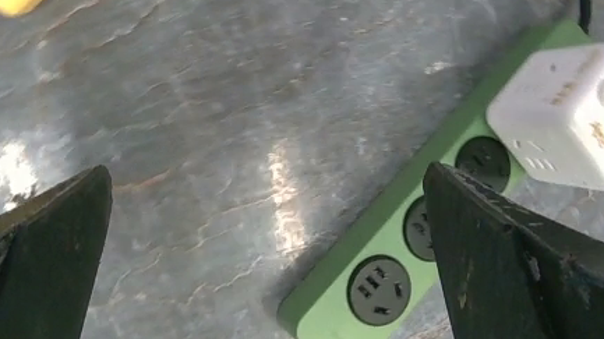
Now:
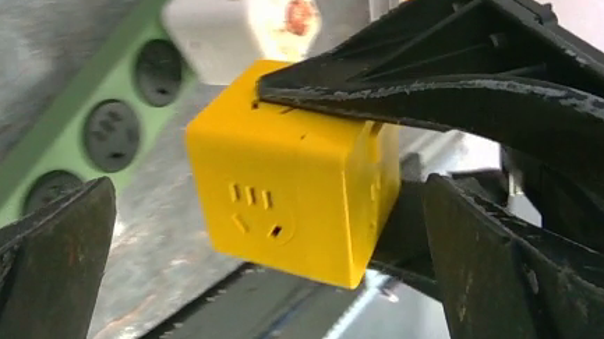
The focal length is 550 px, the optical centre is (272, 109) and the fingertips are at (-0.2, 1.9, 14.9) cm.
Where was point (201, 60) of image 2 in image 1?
[527, 158]
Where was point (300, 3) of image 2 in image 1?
out of view
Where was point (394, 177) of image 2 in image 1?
out of view
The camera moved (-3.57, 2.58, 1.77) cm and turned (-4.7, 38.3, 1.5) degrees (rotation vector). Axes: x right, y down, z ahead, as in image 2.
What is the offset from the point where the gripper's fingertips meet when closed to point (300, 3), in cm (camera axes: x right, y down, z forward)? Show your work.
Same point in image 1: out of view, so can't triangulate
Depth by eye ≈ 29.8 cm
Right of the camera = (x - centre x) · depth / focal length = (300 - 272) · 29.8 / 550 = 1.5 cm
Down from the camera = (y - centre y) · depth / focal length = (3 - 109) · 29.8 / 550 = -5.7 cm
From the fingertips = (right, down, depth) - fingertips = (1.5, -5.7, 29.8) - (-0.2, 1.9, 14.9) = (1.7, -7.6, 14.9) cm
Between the fingers? no
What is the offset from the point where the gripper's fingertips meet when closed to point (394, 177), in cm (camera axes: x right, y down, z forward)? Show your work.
Same point in image 1: out of view, so can't triangulate
Depth by eye ≈ 21.5 cm
Right of the camera = (x - centre x) · depth / focal length = (394 - 272) · 21.5 / 550 = 4.8 cm
Down from the camera = (y - centre y) · depth / focal length = (177 - 109) · 21.5 / 550 = 2.7 cm
From the fingertips = (right, down, depth) - fingertips = (4.8, 2.7, 21.5) - (-0.2, 1.9, 14.9) = (5.0, 0.8, 6.6) cm
Between the fingers? no
